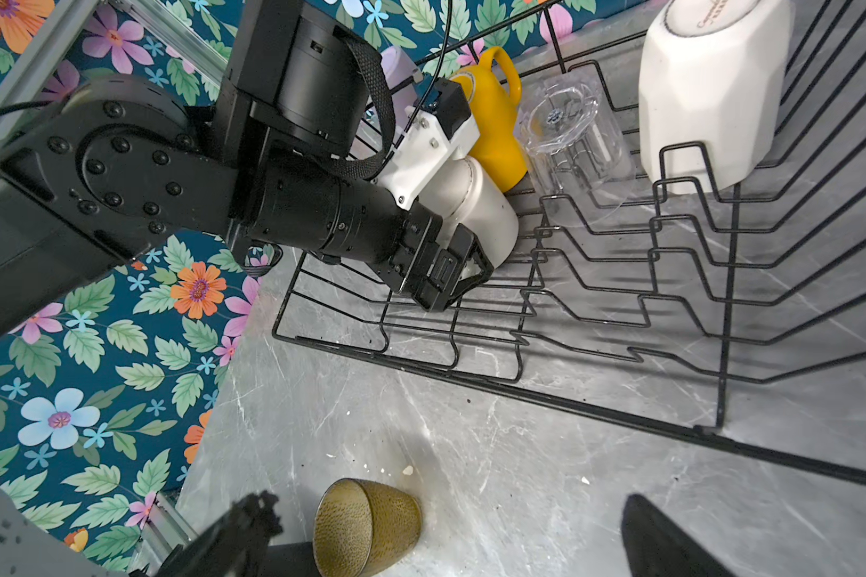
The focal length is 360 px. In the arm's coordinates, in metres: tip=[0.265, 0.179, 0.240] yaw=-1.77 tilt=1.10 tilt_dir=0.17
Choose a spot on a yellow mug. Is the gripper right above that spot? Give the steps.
Yellow mug: at (496, 126)
Spot straight below the gripper: (622, 516)
Offset right in the picture ~ -0.014 m
Offset up in the picture ~ 0.295 m
Picture right, in the arm's axes = (cos(yaw), sin(yaw)) = (cos(-1.77), sin(-1.77)) = (-0.198, -0.980)
Picture up, in the arm's axes = (-sin(yaw), cos(yaw)) = (0.980, -0.198)
Move = offset right * picture right + offset up * picture up = -0.014 * (-0.198, -0.980) + 0.295 * (0.980, -0.198) = (0.292, -0.045) m
New position = tip + move = (0.265, 0.179) + (0.292, -0.045) = (0.557, 0.134) m
Distance to move = sqrt(0.292**2 + (-0.045)**2) = 0.295 m
Lined up (within 0.02 m)? 0.295 >= 0.02, so no
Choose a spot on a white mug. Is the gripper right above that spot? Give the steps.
White mug: at (480, 210)
Spot straight below the gripper: (622, 516)
Offset right in the picture ~ -0.040 m
Offset up in the picture ~ 0.220 m
Picture right, in the arm's axes = (cos(yaw), sin(yaw)) = (cos(-1.77), sin(-1.77)) = (-0.198, -0.980)
Picture up, in the arm's axes = (-sin(yaw), cos(yaw)) = (0.980, -0.198)
Move = offset right * picture right + offset up * picture up = -0.040 * (-0.198, -0.980) + 0.220 * (0.980, -0.198) = (0.224, -0.004) m
New position = tip + move = (0.265, 0.179) + (0.224, -0.004) = (0.489, 0.175) m
Distance to move = sqrt(0.224**2 + (-0.004)**2) = 0.224 m
Lined up (within 0.02 m)? 0.224 >= 0.02, so no
